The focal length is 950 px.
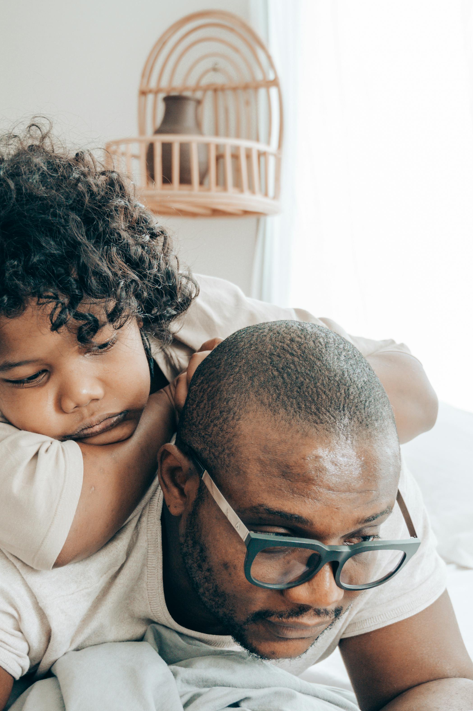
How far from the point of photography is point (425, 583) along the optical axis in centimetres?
116

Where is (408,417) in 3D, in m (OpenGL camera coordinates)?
(0.22, -0.08, -1.22)

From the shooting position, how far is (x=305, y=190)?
3411mm

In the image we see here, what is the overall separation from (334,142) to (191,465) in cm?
247

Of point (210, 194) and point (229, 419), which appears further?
point (210, 194)

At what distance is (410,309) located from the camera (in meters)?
3.10

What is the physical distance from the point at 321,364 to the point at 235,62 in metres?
2.78

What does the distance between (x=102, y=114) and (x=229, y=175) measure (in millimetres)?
1069

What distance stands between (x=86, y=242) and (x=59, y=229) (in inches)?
1.3

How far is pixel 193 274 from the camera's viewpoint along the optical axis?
1415mm

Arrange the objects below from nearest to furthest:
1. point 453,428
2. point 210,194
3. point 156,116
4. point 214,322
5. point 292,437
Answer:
point 292,437 < point 214,322 < point 453,428 < point 210,194 < point 156,116

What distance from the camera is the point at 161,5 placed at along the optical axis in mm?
3789

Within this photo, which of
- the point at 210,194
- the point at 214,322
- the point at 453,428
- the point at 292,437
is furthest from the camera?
the point at 210,194

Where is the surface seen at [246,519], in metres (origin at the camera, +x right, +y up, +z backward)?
(0.01, -0.17, -0.95)

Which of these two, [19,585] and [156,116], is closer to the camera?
[19,585]

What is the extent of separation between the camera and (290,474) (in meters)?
0.93

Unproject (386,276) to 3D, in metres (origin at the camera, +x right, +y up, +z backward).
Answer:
(0.48, 0.25, -3.15)

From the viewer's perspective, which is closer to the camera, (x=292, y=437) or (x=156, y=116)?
(x=292, y=437)

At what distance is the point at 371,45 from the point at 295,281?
79 centimetres

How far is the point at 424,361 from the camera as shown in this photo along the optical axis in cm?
305

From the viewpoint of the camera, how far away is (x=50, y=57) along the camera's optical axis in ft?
13.3

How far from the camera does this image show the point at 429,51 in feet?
10.1

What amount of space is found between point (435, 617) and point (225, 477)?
1.20 feet
